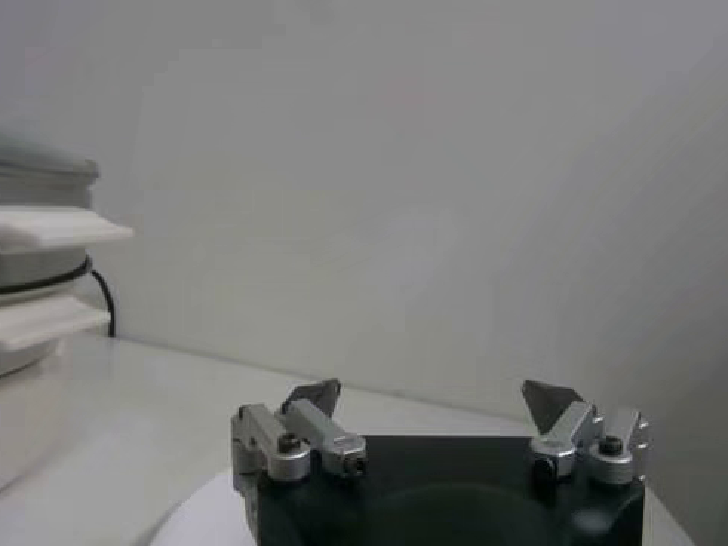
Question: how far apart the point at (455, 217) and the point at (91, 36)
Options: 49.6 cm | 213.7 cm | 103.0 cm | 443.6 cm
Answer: 49.6 cm

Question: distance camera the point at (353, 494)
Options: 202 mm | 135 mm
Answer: 135 mm

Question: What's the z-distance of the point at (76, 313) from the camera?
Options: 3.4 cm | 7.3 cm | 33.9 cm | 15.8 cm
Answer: 33.9 cm

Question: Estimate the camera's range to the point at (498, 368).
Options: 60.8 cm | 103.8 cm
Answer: 60.8 cm

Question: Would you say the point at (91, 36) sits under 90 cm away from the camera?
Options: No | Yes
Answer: Yes

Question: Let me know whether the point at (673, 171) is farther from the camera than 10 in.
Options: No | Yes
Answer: Yes

